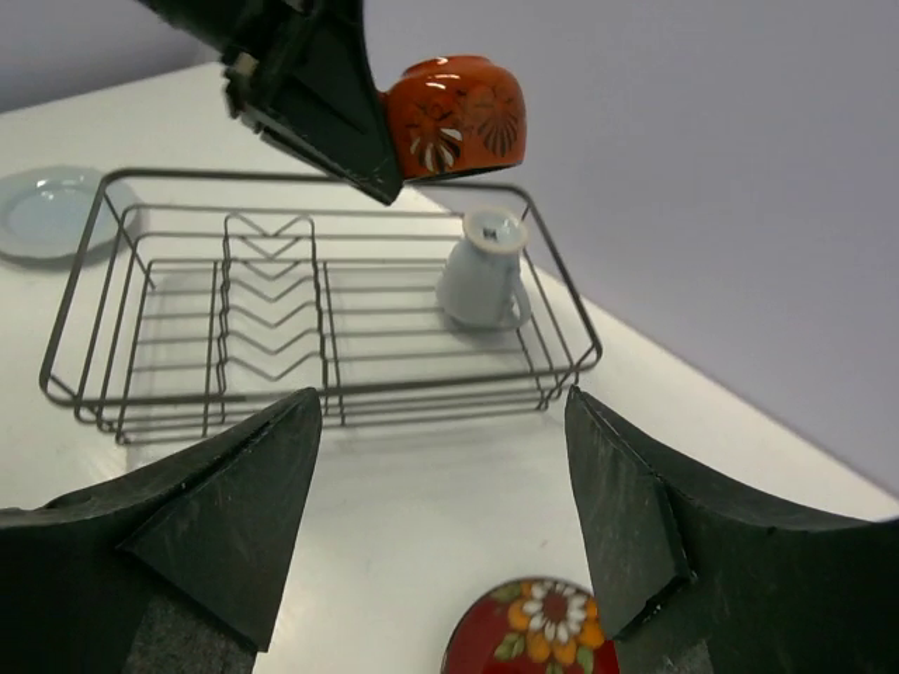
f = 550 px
Using top-left origin pixel coordinates, which of the mug or the blue-grey cup has the maximum vertical coordinate?
Answer: the blue-grey cup
A laser rangefinder at the camera fires one pulse that strikes both the blue-grey cup and the mug. Does the reflection off the blue-grey cup come back earlier?
Answer: no
